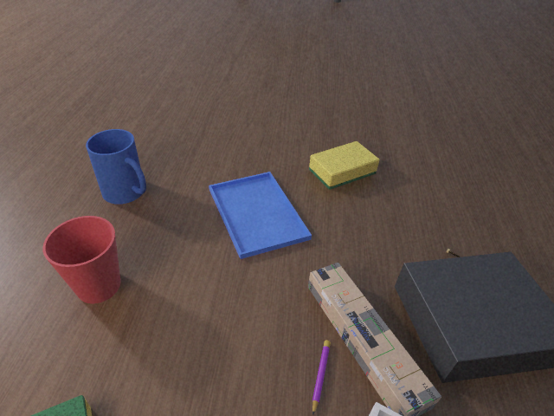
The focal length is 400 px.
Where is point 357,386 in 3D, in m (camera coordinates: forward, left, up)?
(0.474, -0.093, -0.208)

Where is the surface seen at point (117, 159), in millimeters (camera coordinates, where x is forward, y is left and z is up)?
(624, 257, 78)

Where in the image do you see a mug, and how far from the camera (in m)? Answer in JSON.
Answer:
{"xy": [116, 165], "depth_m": 0.630}

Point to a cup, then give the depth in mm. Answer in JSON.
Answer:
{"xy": [82, 248], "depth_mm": 542}

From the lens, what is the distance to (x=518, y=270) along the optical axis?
0.548 metres

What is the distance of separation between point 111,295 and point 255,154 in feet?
1.317

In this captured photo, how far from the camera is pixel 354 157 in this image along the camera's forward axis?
756mm

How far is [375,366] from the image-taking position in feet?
1.502

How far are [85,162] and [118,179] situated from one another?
0.563 feet

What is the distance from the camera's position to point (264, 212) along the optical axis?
0.679 meters

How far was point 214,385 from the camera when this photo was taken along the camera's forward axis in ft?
1.518

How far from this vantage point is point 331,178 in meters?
0.719

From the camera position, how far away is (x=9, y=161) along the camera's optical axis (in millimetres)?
758

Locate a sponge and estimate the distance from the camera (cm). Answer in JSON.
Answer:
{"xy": [343, 165], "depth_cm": 73.6}

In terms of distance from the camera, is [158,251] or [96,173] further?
[96,173]

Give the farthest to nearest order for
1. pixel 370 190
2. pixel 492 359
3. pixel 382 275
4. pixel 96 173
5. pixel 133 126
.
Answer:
pixel 133 126, pixel 370 190, pixel 96 173, pixel 382 275, pixel 492 359

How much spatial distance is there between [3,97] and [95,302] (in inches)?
28.74

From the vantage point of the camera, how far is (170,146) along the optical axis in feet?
2.683

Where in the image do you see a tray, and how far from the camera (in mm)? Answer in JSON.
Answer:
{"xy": [258, 215], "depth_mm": 674}

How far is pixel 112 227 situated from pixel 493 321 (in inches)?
18.94

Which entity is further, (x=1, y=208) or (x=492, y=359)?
(x=1, y=208)
